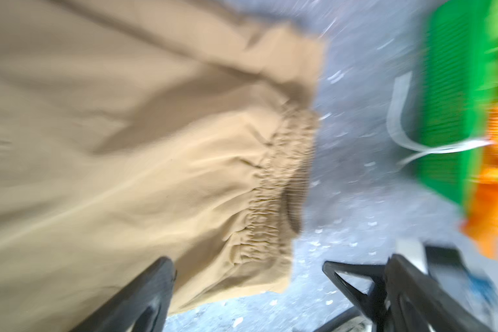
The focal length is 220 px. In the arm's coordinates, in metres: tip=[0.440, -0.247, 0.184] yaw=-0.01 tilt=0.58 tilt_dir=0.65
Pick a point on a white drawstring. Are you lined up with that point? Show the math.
White drawstring: at (468, 144)
Spot straight below the gripper: (212, 185)
Offset right in the image ≈ 0.338 m
Offset up in the image ≈ 0.027 m
Image right, in the arm's axes = (cos(yaw), sin(yaw)) = (cos(-0.01), sin(-0.01)) = (1.000, -0.010)
Image up, in the arm's axes = (-sin(yaw), cos(yaw)) = (0.010, 1.000)
Move = offset right × image right + offset up × image up = 0.338 × (1.000, -0.010) + 0.027 × (0.010, 1.000) = (0.338, 0.024) m
Goal = tip + move = (0.440, -0.247) + (0.338, 0.024) = (0.778, -0.223) m
Length of the move = √(0.338² + 0.024²) = 0.339 m
Lined up (within 0.02 m)? 0.339 ≥ 0.02, so no
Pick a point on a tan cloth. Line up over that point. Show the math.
Tan cloth: at (142, 121)
Spot straight below the gripper: (212, 185)
Offset right in the image ≈ -0.055 m
Offset up in the image ≈ 0.059 m
Image right, in the arm's axes = (cos(yaw), sin(yaw)) = (cos(-0.01), sin(-0.01)) = (1.000, -0.010)
Image up, in the arm's axes = (-sin(yaw), cos(yaw)) = (0.010, 1.000)
Move = offset right × image right + offset up × image up = -0.055 × (1.000, -0.010) + 0.059 × (0.010, 1.000) = (-0.054, 0.060) m
Goal = tip + move = (0.440, -0.247) + (-0.054, 0.060) = (0.386, -0.187) m
Length of the move = √((-0.054)² + 0.060²) = 0.081 m
Lined up to begin with (within 0.02 m)? 0.081 ≥ 0.02, so no
